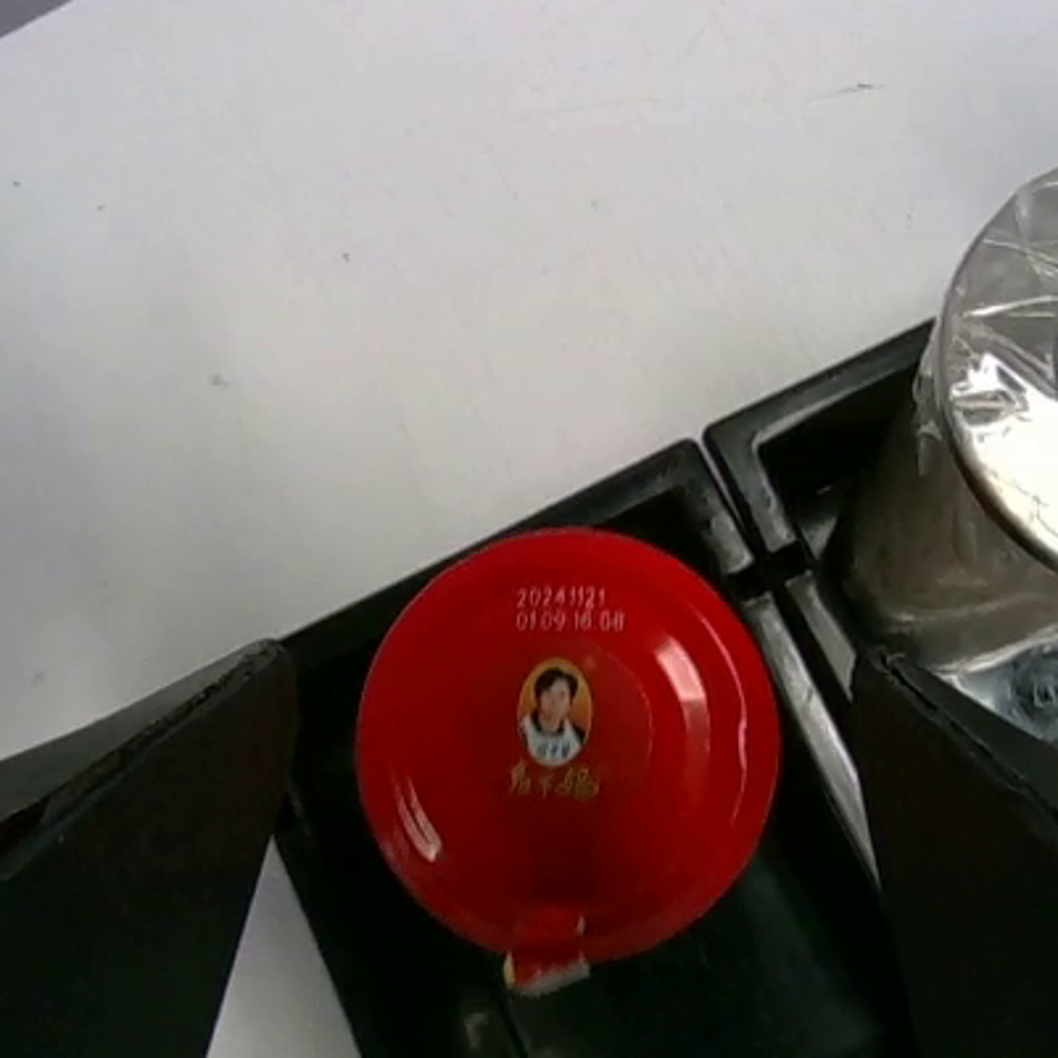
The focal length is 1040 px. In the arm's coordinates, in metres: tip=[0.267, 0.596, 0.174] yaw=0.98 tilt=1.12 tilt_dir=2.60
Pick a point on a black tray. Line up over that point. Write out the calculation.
Black tray: pixel (747, 1040)
Spot straight below the gripper: (579, 675)
Error right in the image ≈ 0.027 m
Error up in the image ≈ -0.082 m
Image right, in the arm's axes = (cos(yaw), sin(yaw)) = (cos(0.98), sin(0.98)) = (0.557, 0.830)
Image up, in the arm's axes = (-sin(yaw), cos(yaw)) = (-0.830, 0.557)
Move = error right × image right + error up × image up = 0.027 × (0.557, 0.830) + (-0.082) × (-0.830, 0.557) = (0.083, -0.023) m
New position = tip + move = (0.267, 0.596) + (0.083, -0.023) = (0.350, 0.573) m
Length of the move = √(0.083² + (-0.023)²) = 0.086 m
Lined up to begin with (within 0.02 m)? 0.086 ≥ 0.02, so no
